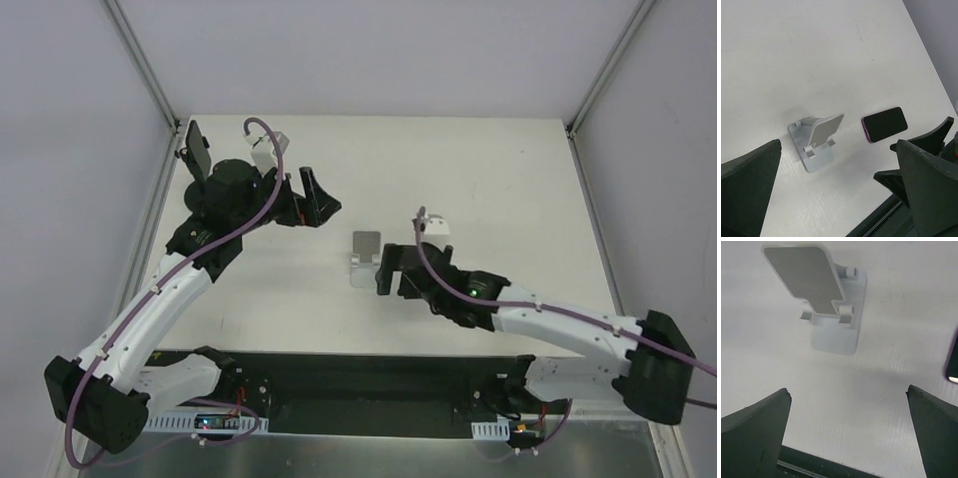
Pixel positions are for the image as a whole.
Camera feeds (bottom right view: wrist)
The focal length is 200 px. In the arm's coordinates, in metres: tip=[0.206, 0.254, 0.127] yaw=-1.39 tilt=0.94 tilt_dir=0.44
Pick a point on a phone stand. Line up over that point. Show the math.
Phone stand: at (825, 292)
Where the gripper would land: (879, 382)
Error right in the picture ≈ -0.040 m
Error up in the picture ≈ 0.095 m
Picture right, in the arm's axes = (cos(yaw), sin(yaw)) = (cos(-1.39), sin(-1.39)) = (0.180, -0.984)
Picture up, in the arm's axes = (-sin(yaw), cos(yaw)) = (0.984, 0.180)
Move = error right × picture right + error up × picture up = -0.040 × (0.180, -0.984) + 0.095 × (0.984, 0.180) = (0.086, 0.056) m
Goal = tip + move = (0.206, 0.254) + (0.086, 0.056) = (0.292, 0.310) m
Length of the move = √(0.086² + 0.056²) = 0.103 m
Lined up already (within 0.02 m)? 0.103 ≥ 0.02, so no
